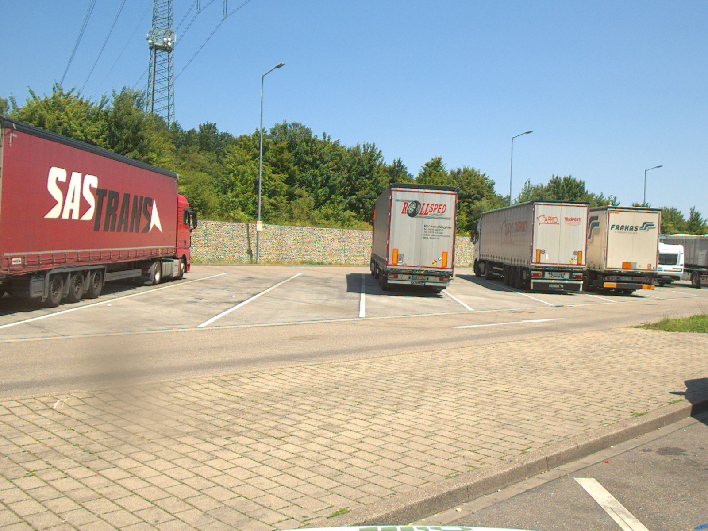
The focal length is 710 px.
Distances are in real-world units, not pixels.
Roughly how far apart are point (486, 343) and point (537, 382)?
3.24m

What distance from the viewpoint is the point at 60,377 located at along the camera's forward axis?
868 cm

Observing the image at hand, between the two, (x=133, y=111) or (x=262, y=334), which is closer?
(x=262, y=334)

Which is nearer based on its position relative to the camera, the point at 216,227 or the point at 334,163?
the point at 216,227

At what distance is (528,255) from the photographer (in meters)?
32.1

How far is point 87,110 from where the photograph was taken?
44.2m

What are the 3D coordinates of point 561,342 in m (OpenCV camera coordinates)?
(3.57, 1.26, 12.20)

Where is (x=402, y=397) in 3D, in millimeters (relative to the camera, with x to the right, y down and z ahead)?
(489, 1273, 7217)

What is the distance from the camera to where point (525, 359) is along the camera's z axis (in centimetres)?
1014

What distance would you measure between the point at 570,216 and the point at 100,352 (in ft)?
81.7

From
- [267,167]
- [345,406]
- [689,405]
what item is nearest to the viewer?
[345,406]

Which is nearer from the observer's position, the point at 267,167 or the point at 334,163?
the point at 267,167

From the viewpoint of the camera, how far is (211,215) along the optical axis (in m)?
48.4

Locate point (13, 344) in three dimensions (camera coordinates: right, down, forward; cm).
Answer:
(-564, 126, 1207)

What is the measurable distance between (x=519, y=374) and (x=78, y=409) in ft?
16.8

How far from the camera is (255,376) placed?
809cm

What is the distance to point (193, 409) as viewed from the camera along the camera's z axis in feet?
21.3

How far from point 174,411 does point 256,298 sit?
54.2 feet

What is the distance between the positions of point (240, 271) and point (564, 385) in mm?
31637

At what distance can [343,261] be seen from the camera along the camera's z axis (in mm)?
54288

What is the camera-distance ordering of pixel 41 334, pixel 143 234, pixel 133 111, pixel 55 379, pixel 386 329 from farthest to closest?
1. pixel 133 111
2. pixel 143 234
3. pixel 386 329
4. pixel 41 334
5. pixel 55 379

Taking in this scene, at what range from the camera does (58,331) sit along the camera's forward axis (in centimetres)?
1403

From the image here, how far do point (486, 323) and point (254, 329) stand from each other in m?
5.65
